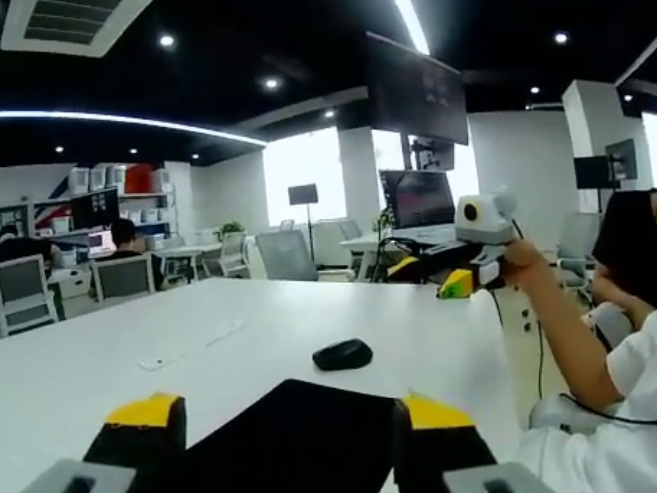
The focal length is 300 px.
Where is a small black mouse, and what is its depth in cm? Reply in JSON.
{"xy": [342, 355], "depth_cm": 45.2}
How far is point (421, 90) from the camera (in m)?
0.881
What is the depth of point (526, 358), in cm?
149.2
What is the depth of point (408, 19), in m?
1.671
